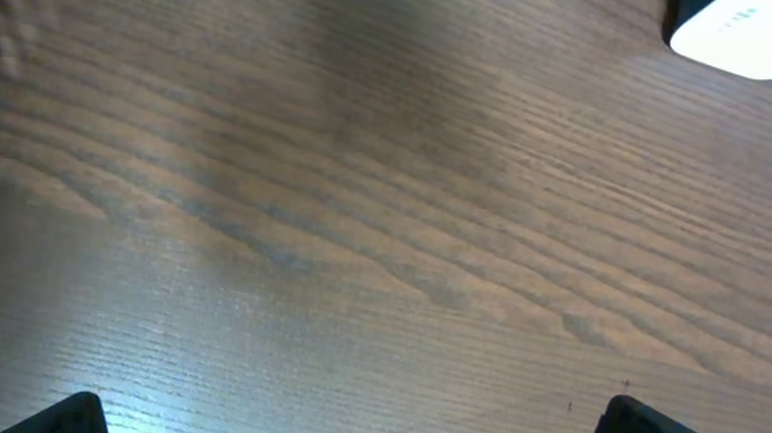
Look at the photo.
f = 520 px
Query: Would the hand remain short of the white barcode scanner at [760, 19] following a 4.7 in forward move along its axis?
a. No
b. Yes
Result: b.
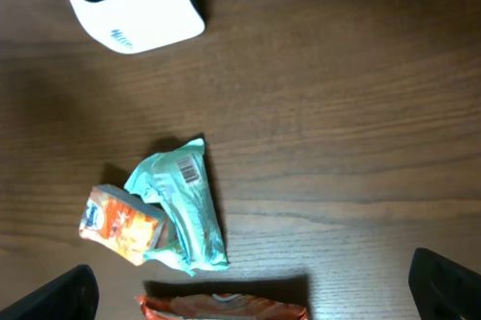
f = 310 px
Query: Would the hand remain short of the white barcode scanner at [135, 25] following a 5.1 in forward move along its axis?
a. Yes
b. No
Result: a.
